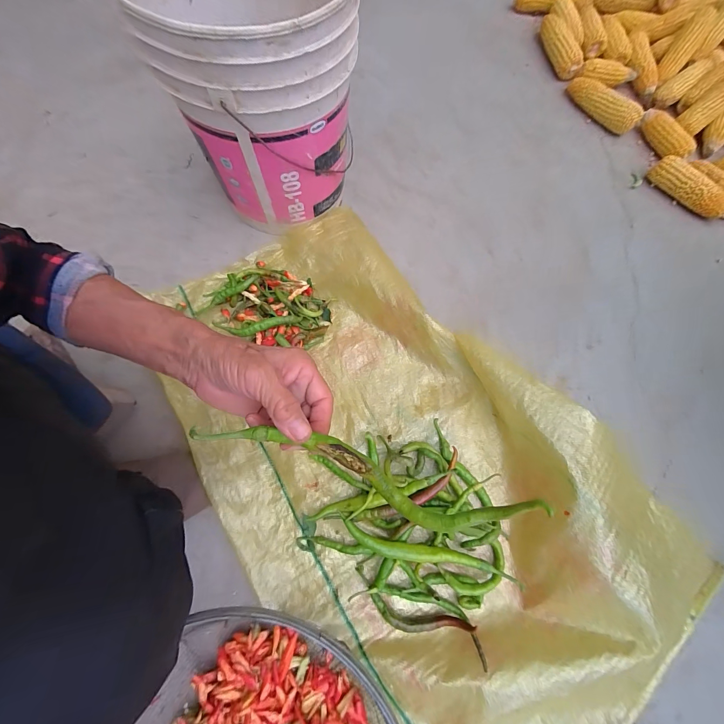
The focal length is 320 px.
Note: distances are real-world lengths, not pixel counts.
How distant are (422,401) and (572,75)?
34.64 inches

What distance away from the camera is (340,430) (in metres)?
0.575

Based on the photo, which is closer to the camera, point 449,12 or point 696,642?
point 696,642

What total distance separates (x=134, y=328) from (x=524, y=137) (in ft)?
2.965

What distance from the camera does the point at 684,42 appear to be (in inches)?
29.50

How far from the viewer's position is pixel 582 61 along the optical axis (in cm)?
75.0

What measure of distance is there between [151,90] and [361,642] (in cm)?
121.4

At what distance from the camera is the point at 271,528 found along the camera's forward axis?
1.714 feet

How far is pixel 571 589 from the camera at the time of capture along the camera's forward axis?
46.7 centimetres

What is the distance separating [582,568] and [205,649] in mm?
547

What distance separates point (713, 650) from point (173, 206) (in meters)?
1.249

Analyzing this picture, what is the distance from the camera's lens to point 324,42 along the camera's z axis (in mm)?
394

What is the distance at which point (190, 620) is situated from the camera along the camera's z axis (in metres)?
0.379

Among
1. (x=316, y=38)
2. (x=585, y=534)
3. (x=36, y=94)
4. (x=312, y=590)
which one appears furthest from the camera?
(x=36, y=94)

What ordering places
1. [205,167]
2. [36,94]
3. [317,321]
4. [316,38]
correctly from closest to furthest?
[316,38], [317,321], [205,167], [36,94]

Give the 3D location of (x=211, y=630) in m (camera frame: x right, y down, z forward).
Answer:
(-0.217, 0.388, 0.468)

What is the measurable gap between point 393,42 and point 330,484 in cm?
111.1

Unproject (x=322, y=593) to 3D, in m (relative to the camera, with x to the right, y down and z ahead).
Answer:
(-0.061, 0.357, 0.501)

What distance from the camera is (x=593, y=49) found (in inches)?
30.69

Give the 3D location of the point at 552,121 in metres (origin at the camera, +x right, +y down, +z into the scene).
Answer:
(0.455, -0.576, 0.764)

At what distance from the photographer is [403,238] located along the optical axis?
697 millimetres

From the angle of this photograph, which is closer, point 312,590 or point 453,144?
point 312,590

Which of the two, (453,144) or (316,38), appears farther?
(453,144)
